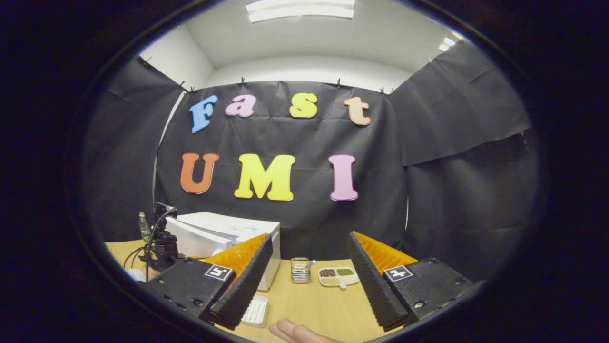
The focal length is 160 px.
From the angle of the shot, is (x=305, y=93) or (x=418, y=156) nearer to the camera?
(x=418, y=156)

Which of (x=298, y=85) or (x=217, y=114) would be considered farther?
(x=298, y=85)

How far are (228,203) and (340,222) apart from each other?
2.225ft

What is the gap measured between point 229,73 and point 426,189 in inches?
105.75

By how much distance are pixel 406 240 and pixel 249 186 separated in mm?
1076

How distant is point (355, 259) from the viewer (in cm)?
11.4

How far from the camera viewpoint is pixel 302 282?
44.8 centimetres

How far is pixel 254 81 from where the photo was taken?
3.401ft

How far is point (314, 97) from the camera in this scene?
99.9 cm

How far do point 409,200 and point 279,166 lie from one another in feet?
2.847

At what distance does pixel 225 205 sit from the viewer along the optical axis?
2.640 ft

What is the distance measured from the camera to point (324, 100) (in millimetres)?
1004

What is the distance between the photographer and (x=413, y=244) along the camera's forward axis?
0.666 meters

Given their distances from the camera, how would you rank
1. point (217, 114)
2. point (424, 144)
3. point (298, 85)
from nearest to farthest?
point (424, 144), point (217, 114), point (298, 85)

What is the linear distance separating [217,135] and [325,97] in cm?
84.3

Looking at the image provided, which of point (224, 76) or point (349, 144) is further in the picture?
point (224, 76)

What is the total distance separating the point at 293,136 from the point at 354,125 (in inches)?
16.84

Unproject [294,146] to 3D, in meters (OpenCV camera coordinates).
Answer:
(-0.074, -0.191, 0.927)

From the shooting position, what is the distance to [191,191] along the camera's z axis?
78.0 cm

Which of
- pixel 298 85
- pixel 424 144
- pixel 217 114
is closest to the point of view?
pixel 424 144

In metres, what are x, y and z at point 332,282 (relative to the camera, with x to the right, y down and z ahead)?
(0.101, 0.477, 0.440)

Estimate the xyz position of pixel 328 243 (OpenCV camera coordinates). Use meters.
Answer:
(0.129, 0.463, 0.804)

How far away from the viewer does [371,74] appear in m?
1.492
